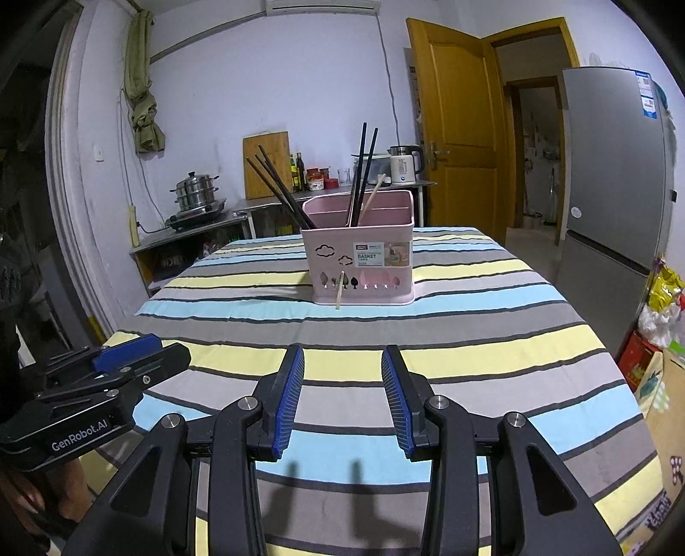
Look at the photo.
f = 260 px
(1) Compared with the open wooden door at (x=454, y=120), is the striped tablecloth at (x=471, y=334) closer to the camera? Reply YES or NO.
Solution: YES
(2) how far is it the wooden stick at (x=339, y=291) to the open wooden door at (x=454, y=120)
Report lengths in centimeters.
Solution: roughly 173.0 cm
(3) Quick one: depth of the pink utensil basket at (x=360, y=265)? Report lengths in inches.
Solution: I'd say 13.4 in.
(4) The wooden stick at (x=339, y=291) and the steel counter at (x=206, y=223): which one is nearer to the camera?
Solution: The wooden stick, by the look of it.
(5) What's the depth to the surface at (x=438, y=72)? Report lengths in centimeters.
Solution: Depth: 122.7 cm.
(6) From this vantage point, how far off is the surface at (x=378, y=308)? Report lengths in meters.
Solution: That's 0.344 m.
